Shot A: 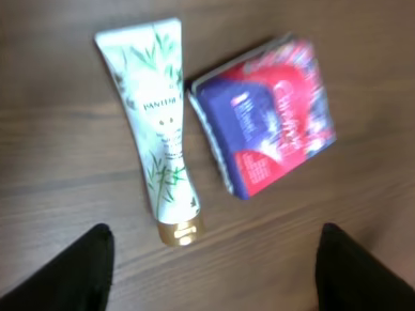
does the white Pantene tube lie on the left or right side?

left

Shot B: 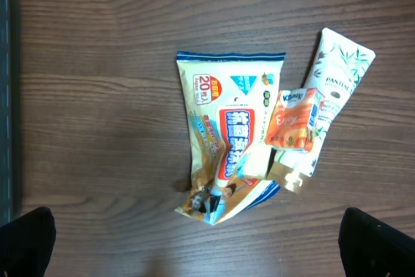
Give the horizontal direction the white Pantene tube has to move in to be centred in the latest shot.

left

